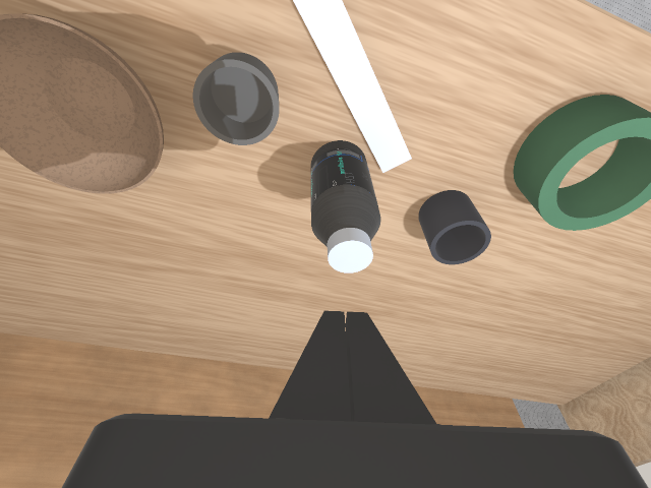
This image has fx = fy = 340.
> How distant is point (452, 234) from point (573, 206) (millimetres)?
Approximately 108 millimeters
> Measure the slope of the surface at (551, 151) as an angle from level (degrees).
Approximately 90°
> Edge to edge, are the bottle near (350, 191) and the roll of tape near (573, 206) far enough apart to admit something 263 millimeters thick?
No
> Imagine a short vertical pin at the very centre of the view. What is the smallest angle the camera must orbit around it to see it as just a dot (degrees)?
Approximately 42°
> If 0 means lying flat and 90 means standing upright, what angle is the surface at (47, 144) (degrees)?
Approximately 44°
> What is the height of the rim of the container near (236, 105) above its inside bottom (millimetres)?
Approximately 27 millimeters
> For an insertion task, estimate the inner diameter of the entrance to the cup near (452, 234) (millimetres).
Approximately 46 millimeters
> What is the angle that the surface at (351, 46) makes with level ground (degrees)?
Approximately 0°
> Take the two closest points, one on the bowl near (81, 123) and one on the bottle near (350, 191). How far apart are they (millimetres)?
Approximately 116 millimeters
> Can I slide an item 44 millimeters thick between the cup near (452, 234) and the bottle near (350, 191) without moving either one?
Yes
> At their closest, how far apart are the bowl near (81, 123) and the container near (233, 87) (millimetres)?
Approximately 26 millimeters
